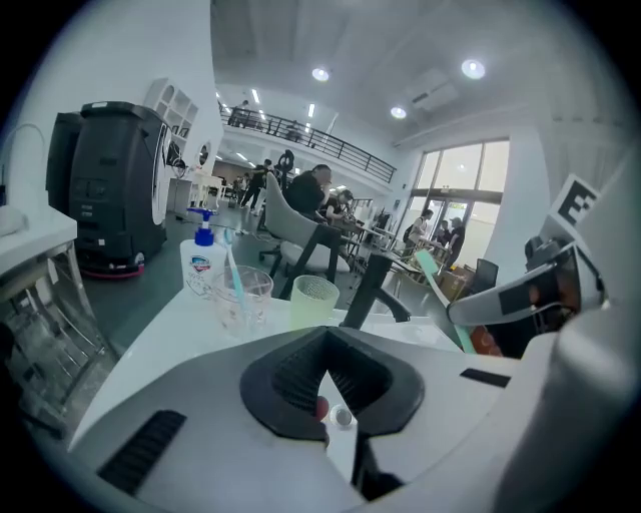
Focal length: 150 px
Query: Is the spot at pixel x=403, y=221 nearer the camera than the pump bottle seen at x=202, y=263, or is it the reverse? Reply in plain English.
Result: The closer one is the pump bottle seen at x=202, y=263.
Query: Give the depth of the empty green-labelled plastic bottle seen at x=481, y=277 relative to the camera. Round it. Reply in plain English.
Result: No empty green-labelled plastic bottle in view, so I can't say.
